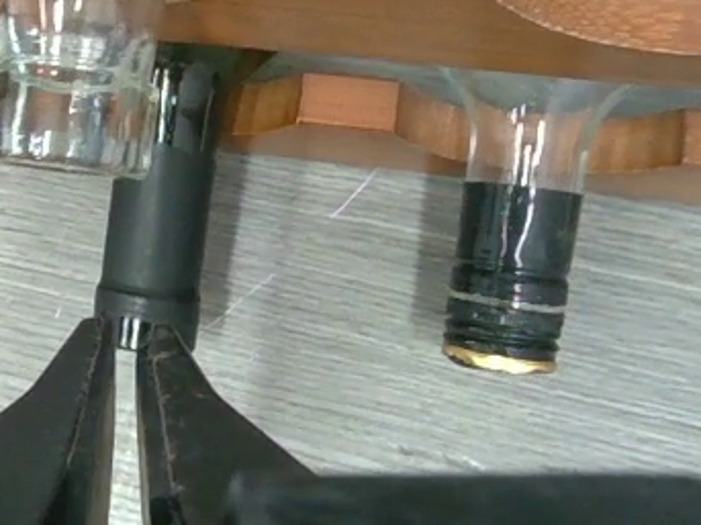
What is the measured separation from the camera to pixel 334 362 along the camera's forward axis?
275mm

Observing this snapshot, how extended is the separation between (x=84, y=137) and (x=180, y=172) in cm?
10.5

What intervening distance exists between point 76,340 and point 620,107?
0.169m

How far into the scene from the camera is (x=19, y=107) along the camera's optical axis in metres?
0.126

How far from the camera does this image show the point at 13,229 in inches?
10.73

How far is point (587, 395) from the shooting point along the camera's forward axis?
27.9 centimetres

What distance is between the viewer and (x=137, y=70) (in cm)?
13.4

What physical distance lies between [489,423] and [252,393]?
0.069 m

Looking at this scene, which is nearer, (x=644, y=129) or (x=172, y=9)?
(x=172, y=9)

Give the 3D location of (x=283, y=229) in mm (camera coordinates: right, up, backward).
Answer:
(-22, 10, -277)

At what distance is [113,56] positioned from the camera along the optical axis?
5.13 inches

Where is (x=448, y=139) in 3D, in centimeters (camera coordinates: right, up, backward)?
(2.5, 3.4, -25.5)

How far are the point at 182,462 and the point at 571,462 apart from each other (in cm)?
21.1

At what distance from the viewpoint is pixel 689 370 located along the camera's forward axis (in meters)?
0.281

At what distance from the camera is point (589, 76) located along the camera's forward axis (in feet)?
0.541

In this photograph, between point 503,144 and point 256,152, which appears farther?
point 256,152

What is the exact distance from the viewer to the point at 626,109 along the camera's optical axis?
0.812ft

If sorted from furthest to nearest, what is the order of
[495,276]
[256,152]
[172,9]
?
[256,152], [495,276], [172,9]

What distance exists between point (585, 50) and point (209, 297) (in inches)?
5.96

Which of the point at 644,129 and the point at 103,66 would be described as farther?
the point at 644,129

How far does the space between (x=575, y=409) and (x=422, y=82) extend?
10.6cm

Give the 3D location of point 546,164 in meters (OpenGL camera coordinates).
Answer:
(0.047, 0.025, -0.238)

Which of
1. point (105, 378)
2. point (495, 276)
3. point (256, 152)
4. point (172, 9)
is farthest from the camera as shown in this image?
point (256, 152)
